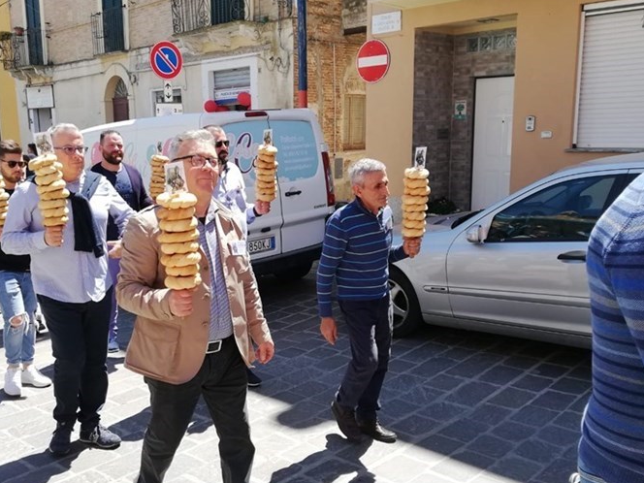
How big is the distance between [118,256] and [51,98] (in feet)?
67.9

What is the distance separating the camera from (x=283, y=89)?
1512cm

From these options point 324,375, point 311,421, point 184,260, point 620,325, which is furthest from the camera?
point 324,375

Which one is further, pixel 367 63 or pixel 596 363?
pixel 367 63

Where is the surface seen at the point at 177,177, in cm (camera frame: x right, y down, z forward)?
(-61, -27, 281)

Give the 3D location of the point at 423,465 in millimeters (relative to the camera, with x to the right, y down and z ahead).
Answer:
(644, 1424, 4284)

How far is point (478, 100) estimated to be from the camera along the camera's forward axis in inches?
480

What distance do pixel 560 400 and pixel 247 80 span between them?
40.6 ft

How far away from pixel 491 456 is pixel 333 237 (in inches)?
69.1

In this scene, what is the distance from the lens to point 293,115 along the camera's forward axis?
319 inches

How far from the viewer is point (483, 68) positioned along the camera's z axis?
1199 cm

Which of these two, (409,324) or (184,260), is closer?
(184,260)

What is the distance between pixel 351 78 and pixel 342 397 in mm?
12637

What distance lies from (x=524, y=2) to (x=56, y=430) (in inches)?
348

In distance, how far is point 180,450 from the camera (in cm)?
448

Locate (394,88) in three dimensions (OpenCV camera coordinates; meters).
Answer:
(1.26, -2.68, 11.99)

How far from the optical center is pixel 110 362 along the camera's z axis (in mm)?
6351

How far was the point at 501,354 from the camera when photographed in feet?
20.7

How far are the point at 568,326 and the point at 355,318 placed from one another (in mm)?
2166

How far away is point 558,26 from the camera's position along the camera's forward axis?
32.5 ft

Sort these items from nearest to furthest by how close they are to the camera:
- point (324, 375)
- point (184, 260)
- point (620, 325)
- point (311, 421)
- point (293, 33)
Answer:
point (620, 325) → point (184, 260) → point (311, 421) → point (324, 375) → point (293, 33)

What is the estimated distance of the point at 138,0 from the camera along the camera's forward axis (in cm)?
1836
